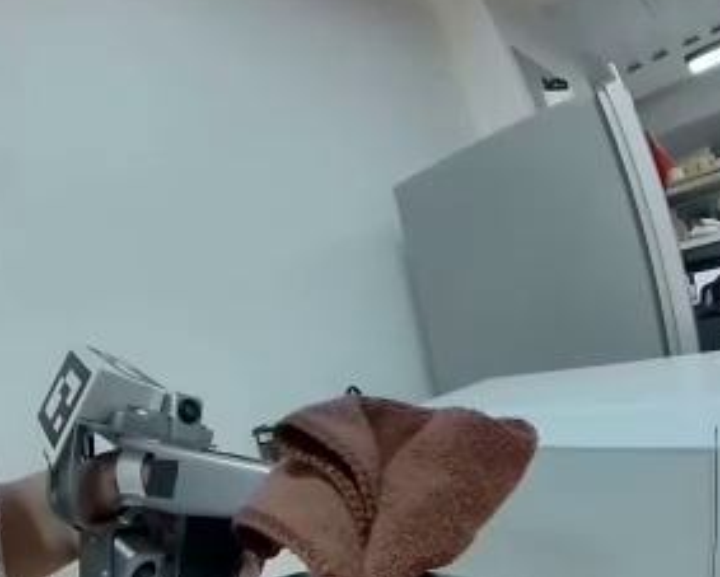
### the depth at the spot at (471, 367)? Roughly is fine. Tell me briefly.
The spot at (471, 367) has a depth from the camera of 0.82 meters.

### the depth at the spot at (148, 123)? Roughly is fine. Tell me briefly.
The spot at (148, 123) has a depth from the camera of 0.83 meters.

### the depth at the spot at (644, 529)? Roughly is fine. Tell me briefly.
The spot at (644, 529) has a depth from the camera of 0.15 meters.

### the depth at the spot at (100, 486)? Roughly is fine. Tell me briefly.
The spot at (100, 486) has a depth from the camera of 0.16 meters.

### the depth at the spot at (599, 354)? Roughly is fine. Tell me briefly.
The spot at (599, 354) has a depth from the camera of 0.64 meters.

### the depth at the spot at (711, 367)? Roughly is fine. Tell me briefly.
The spot at (711, 367) has a depth from the camera of 0.27 meters.

